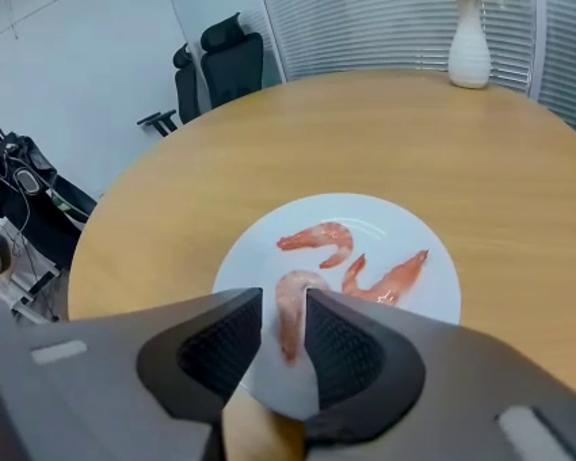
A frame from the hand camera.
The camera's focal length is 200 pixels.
As the crow flies, the surface at (156, 205) to the surface at (271, 349) is 255 millimeters.
The z-distance from the camera to the surface at (110, 63) is 987 millimeters.
Looking through the camera, the surface at (156, 205) is about 263 millimeters away.
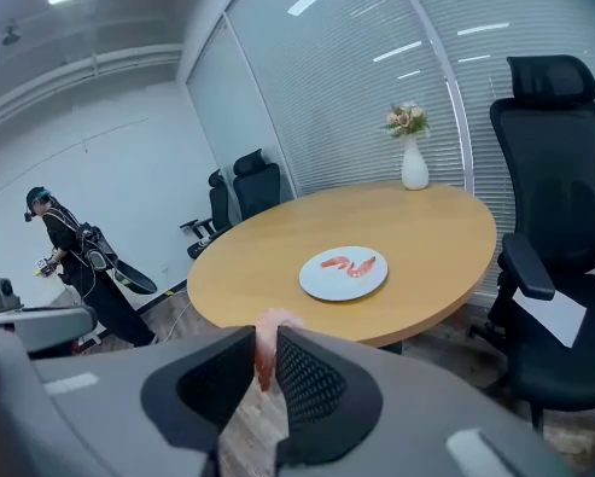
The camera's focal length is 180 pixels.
As the crow flies, the surface at (215, 144) to the surface at (278, 151) is 1005 millimeters.
The z-distance from the camera to the surface at (278, 151) is 1274 millimeters.
Looking through the camera, the surface at (169, 224) is about 1776 millimeters away.
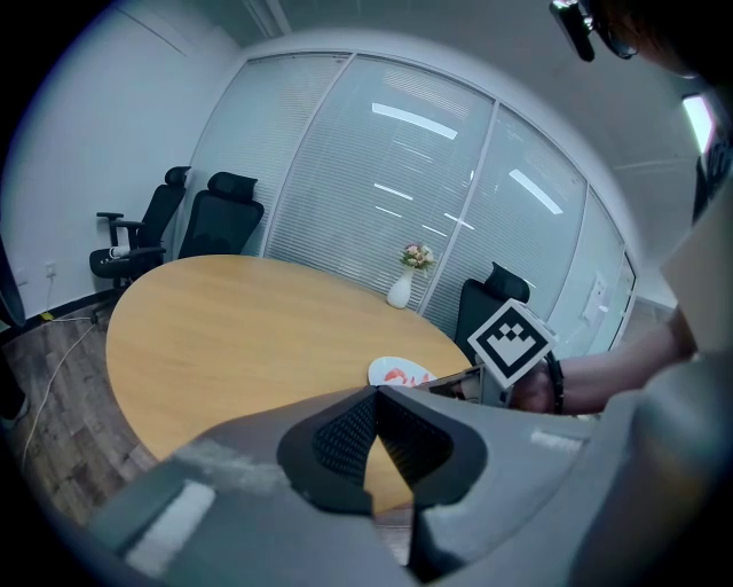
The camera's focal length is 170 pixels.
As the crow flies, the surface at (459, 245) to the surface at (302, 241) is 937 millimeters.
The z-distance from the camera to the surface at (418, 334) is 560 millimeters.
Looking through the camera, the surface at (302, 241) is about 981 millimeters away.
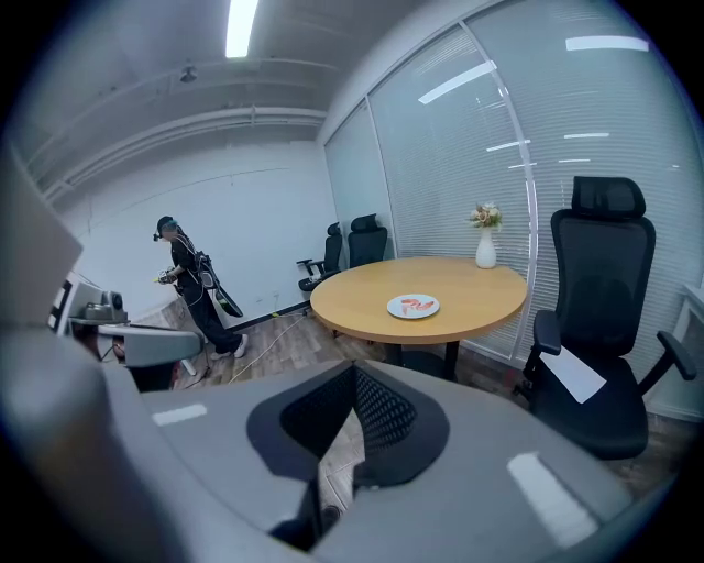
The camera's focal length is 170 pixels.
As the crow flies, the surface at (353, 232) to the surface at (276, 339) is 1480 millimeters.
The z-distance from the camera to the surface at (424, 250) is 1264 millimeters.
Looking through the camera, the surface at (278, 168) is about 1993 millimeters away.
